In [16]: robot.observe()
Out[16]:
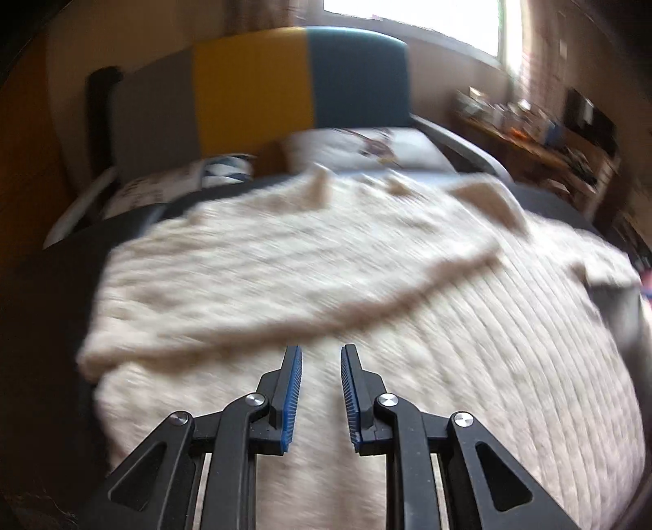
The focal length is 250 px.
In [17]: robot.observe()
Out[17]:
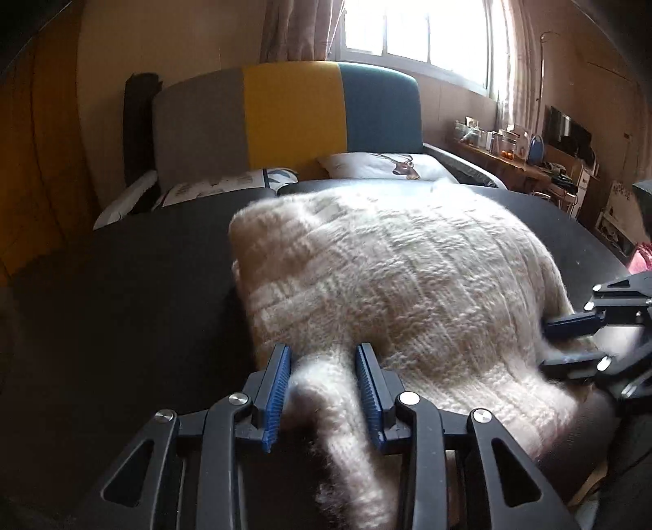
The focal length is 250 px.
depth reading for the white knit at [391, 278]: 0.122 meters
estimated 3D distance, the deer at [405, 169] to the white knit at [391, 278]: 0.810 meters
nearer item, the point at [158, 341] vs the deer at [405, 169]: the point at [158, 341]
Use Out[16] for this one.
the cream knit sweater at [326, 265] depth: 0.179 meters
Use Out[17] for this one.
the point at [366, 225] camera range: 0.141 meters
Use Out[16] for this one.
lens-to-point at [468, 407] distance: 0.115 meters
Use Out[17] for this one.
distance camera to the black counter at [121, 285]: 0.220 meters
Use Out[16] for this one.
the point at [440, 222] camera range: 0.222 meters
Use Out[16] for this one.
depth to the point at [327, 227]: 0.213 meters
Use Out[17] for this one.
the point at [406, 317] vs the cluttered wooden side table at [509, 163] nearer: the point at [406, 317]
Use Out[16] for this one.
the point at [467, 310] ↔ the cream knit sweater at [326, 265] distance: 0.110 meters
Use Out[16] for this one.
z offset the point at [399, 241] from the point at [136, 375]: 0.086 meters
